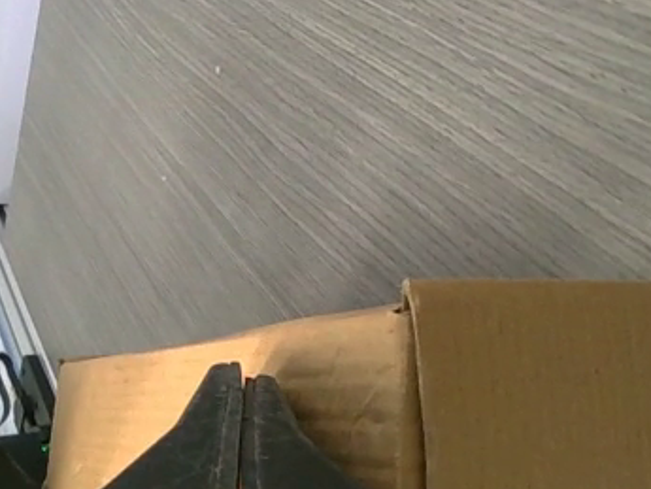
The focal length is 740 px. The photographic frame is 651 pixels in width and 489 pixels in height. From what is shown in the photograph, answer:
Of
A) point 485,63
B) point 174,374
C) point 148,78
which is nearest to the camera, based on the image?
point 174,374

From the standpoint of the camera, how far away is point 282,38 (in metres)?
0.31

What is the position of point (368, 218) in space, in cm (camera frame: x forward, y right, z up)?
(26.4, 1.5, 0.9)

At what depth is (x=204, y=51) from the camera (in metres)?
0.36

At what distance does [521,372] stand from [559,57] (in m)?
0.10

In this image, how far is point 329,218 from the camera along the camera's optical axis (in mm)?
282

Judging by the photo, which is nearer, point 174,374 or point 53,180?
point 174,374

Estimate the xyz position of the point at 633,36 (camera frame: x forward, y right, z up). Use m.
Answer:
(0.190, 0.074, 0.050)

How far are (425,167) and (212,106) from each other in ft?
0.47

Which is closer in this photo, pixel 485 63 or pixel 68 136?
pixel 485 63

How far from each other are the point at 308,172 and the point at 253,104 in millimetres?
51

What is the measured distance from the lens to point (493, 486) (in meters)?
0.13

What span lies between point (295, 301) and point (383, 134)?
0.257 feet

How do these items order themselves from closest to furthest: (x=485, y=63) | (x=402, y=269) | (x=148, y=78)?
1. (x=485, y=63)
2. (x=402, y=269)
3. (x=148, y=78)

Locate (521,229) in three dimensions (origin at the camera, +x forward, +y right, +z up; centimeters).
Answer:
(21.4, 5.5, 0.4)

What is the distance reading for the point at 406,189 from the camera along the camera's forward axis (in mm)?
250

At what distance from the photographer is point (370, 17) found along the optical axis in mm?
265

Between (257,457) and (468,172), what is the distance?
15.3cm

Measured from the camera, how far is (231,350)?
0.16m

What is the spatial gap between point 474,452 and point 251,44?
0.792 ft

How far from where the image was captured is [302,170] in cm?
29.5

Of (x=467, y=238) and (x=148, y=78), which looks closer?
(x=467, y=238)

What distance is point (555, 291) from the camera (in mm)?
144
